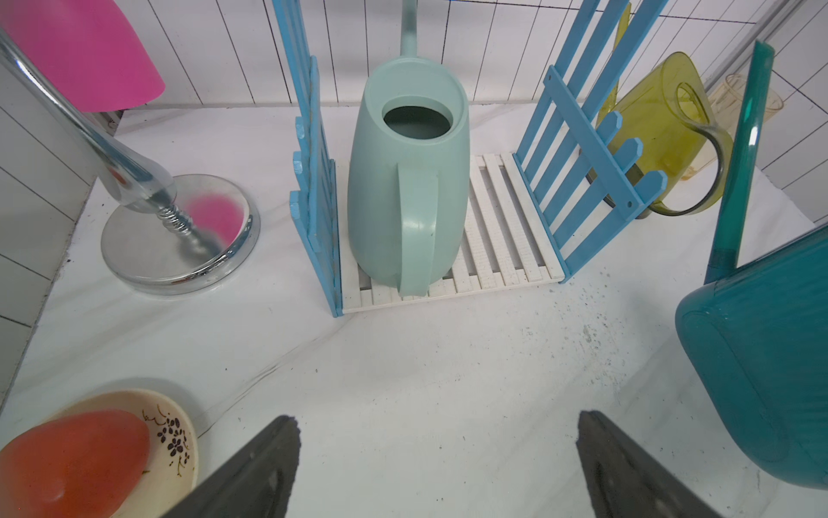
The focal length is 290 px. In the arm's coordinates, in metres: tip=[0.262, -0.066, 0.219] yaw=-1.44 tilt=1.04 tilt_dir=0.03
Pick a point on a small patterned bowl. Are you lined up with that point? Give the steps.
Small patterned bowl: at (170, 472)
Going straight down, the gripper lands at: (389, 441)
Error right in the picture ~ -0.175 m
Error up in the picture ~ -0.020 m
Picture right, in the arm's axes = (cos(yaw), sin(yaw)) = (cos(-1.44), sin(-1.44)) = (0.130, -0.991)
Picture up, in the arm's axes = (-sin(yaw), cos(yaw)) = (0.991, 0.130)
Move = error right * picture right + error up * picture up = -0.175 * (0.130, -0.991) + (-0.020) * (0.991, 0.130) = (-0.043, 0.171) m
Goal = tip + move = (0.262, -0.066) + (-0.043, 0.171) = (0.219, 0.105) m
Length of the move = sqrt((-0.043)**2 + 0.171**2) = 0.176 m
Lined up (within 0.02 m)? 0.176 >= 0.02, so no
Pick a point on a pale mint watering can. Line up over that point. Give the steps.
Pale mint watering can: at (409, 153)
Going straight down, the gripper lands at: (389, 441)
Error right in the picture ~ -0.005 m, ignoring height (the point only appears right of the landing spot because of the viewpoint)
Error up in the picture ~ 0.157 m
Picture right, in the arm's axes = (cos(yaw), sin(yaw)) = (cos(-1.44), sin(-1.44)) = (0.130, -0.991)
Picture up, in the arm's axes = (-sin(yaw), cos(yaw)) = (0.991, 0.130)
Move = error right * picture right + error up * picture up = -0.005 * (0.130, -0.991) + 0.157 * (0.991, 0.130) = (0.155, 0.025) m
Goal = tip + move = (0.262, -0.066) + (0.155, 0.025) = (0.417, -0.041) m
Length of the move = sqrt(0.155**2 + 0.025**2) = 0.157 m
Lined up already (within 0.02 m)? 0.157 >= 0.02, so no
